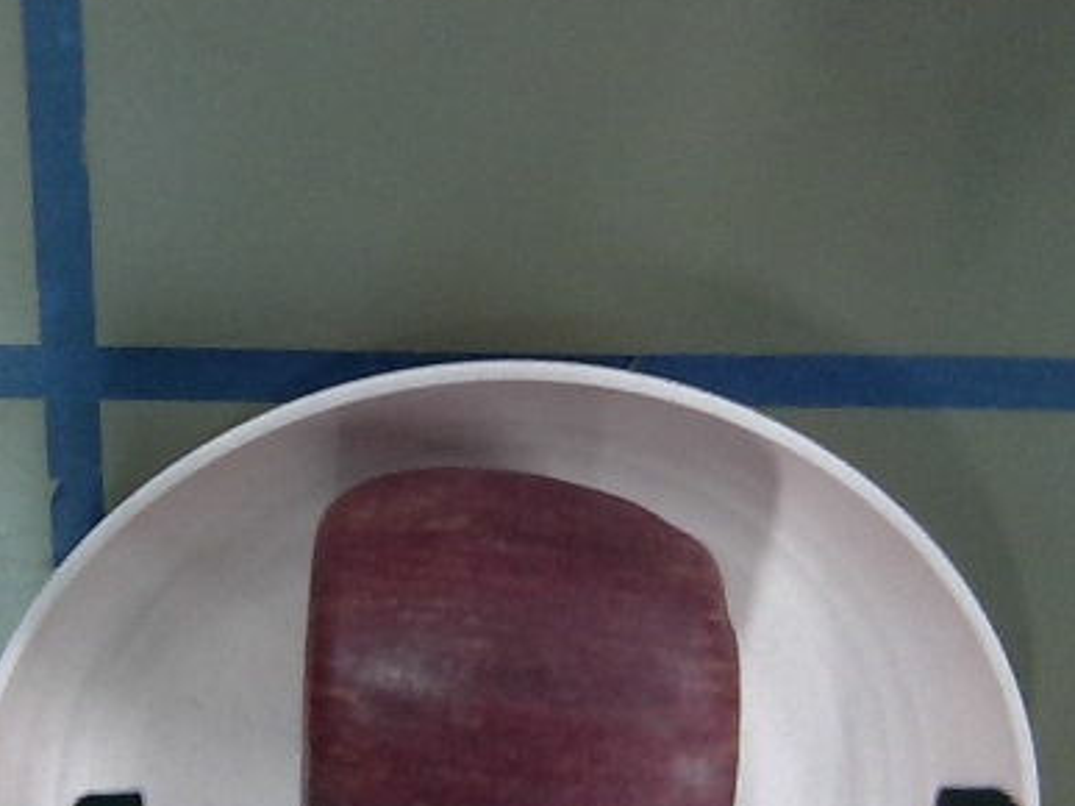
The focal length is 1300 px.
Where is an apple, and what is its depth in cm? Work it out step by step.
Pixel: (520, 687)
Opposite edges: (307, 710), (737, 724)
Span in pixels = sqrt((737 - 307)^2 + (724 - 710)^2) = 430 px
Real span: about 5.9 cm
Distance from the camera = focal length * real span / span in pixels = 1300 * 5.9 / 430 = 17.8 cm
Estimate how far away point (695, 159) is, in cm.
22.5
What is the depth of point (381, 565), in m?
0.183
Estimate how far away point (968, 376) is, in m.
0.238
